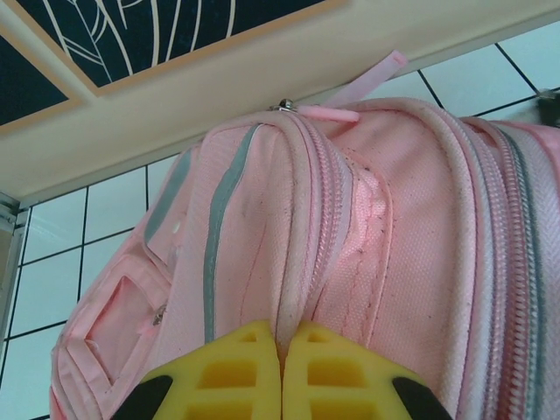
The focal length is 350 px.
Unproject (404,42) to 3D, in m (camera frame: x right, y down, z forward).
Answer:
(0.165, -0.221, 0.448)

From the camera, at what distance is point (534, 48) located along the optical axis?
1.384 feet

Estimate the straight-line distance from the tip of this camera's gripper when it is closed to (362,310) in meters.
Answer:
0.025

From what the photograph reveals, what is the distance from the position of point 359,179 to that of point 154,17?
0.363 metres

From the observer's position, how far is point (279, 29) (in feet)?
1.333

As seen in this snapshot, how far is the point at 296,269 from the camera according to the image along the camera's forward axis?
8.8 centimetres

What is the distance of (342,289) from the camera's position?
0.333 feet

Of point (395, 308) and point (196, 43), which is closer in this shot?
point (395, 308)

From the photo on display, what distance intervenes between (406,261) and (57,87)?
471 millimetres

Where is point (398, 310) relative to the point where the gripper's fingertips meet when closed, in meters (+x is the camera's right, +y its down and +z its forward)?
(0.033, -0.006, 0.005)

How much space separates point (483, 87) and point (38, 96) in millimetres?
546

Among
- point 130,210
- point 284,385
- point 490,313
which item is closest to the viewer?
point 284,385

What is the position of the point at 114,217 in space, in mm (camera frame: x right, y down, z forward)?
(-227, 7, 477)

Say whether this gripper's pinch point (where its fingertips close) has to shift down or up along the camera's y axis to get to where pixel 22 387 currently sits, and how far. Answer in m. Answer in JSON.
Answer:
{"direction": "down", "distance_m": 0.169}

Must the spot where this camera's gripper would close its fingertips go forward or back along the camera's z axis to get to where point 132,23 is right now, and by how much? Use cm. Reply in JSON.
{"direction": "forward", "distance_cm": 27.9}

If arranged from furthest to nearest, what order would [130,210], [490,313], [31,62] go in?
[130,210], [31,62], [490,313]

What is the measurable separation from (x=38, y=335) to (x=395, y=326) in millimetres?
479

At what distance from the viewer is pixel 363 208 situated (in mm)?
110

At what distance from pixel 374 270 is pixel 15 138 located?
54.4 centimetres

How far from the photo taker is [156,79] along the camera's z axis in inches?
16.98

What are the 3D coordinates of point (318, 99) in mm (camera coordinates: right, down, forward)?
(56, -157, 481)

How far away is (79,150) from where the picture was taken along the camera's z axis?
0.502m

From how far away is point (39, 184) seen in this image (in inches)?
21.40

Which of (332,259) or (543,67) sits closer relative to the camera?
(332,259)

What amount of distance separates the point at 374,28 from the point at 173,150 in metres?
0.315

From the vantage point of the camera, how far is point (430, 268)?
0.326 feet

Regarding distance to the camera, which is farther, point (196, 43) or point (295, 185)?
point (196, 43)
